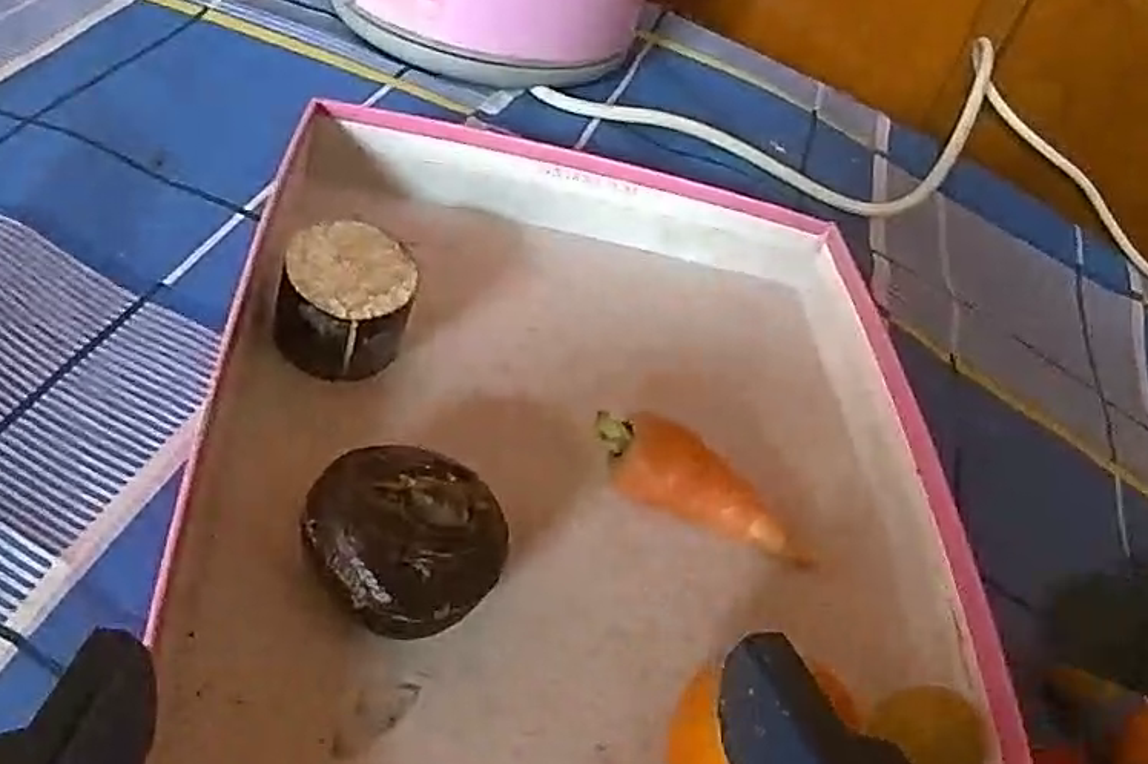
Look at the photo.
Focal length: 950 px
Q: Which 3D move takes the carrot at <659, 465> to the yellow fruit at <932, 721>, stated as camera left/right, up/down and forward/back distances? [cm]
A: right: 5.8; down: 5.7; back: 4.4
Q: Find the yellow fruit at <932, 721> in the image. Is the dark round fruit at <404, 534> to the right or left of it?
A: left
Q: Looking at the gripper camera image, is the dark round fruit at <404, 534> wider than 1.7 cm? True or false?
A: True.
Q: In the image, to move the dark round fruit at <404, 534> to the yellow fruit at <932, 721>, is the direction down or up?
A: down
